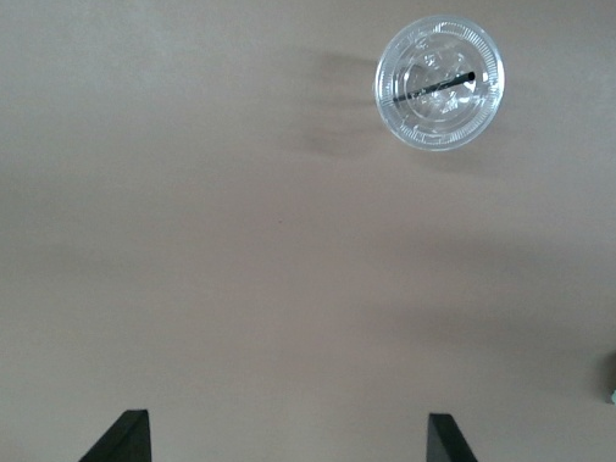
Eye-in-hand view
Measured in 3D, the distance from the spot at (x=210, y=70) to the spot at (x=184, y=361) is 343 mm.
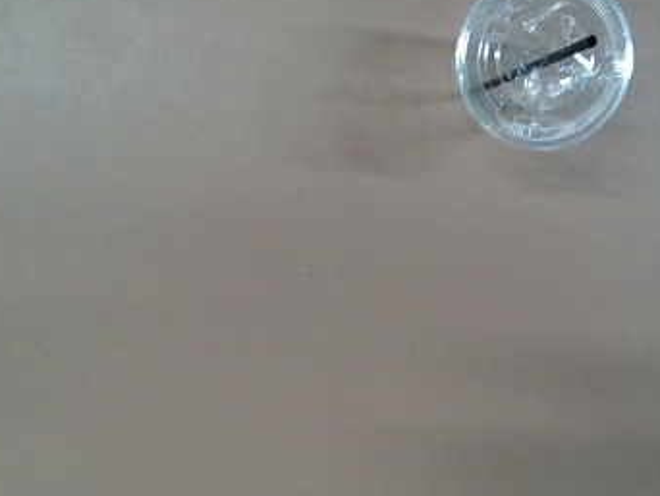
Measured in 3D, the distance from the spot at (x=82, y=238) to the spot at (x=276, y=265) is 150 mm.
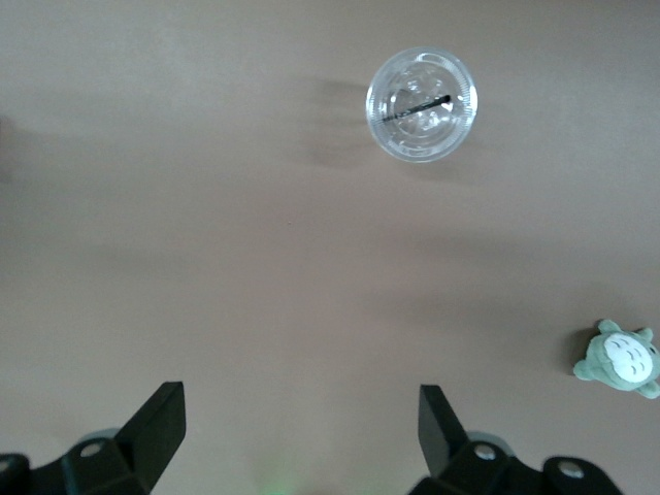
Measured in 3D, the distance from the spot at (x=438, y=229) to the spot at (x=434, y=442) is 427 mm.
